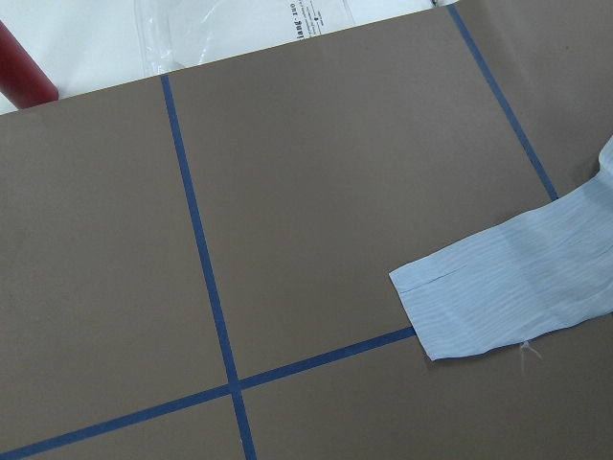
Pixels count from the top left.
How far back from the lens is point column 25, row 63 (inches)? 24.0
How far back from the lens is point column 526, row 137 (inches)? 21.3
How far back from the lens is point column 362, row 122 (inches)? 21.7
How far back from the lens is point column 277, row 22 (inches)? 29.1
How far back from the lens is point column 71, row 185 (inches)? 20.8
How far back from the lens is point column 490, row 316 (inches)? 18.4
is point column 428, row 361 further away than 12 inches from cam yes
